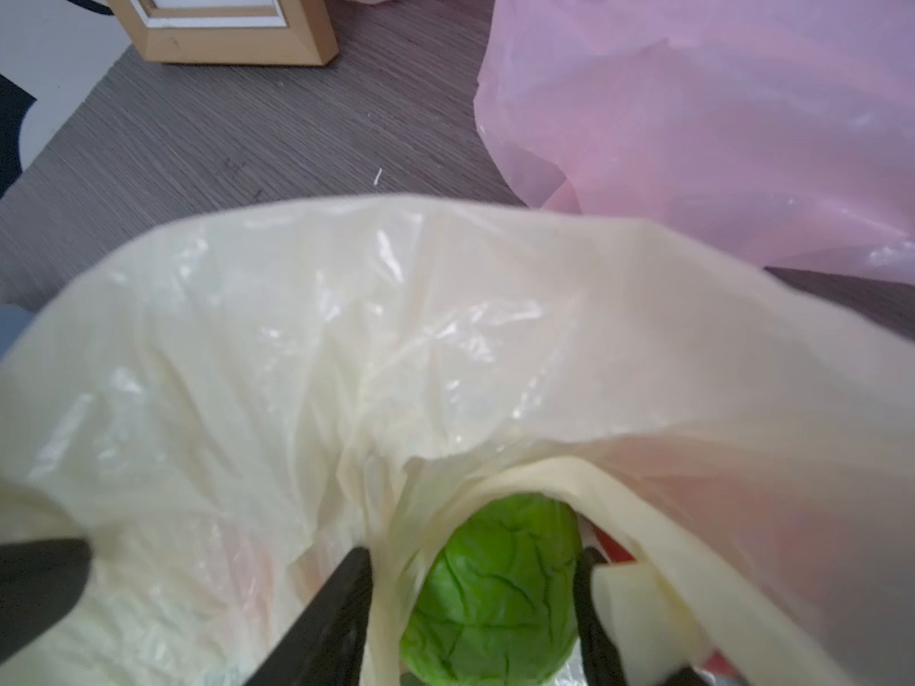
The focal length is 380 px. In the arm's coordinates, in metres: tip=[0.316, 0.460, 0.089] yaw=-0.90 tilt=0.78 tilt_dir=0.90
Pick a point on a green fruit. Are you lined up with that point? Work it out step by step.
Green fruit: pixel (489, 632)
Spot straight below the gripper: (486, 564)
Gap right in the picture ≈ 0.001 m
Gap up in the picture ≈ -0.013 m
Picture right, in the arm's axes = (cos(yaw), sin(yaw)) = (cos(-0.90), sin(-0.90)) = (0.622, -0.783)
Picture up, in the arm's axes = (-sin(yaw), cos(yaw)) = (0.783, 0.622)
Move = gap right * picture right + gap up * picture up = 0.001 * (0.622, -0.783) + (-0.013) * (0.783, 0.622) = (-0.010, -0.009) m
Goal = tip + move = (0.316, 0.460) + (-0.010, -0.009) = (0.306, 0.451) m
Distance to move = sqrt((-0.010)^2 + (-0.009)^2) = 0.013 m
Lined up (within 0.02 m)? 0.013 < 0.02, so yes
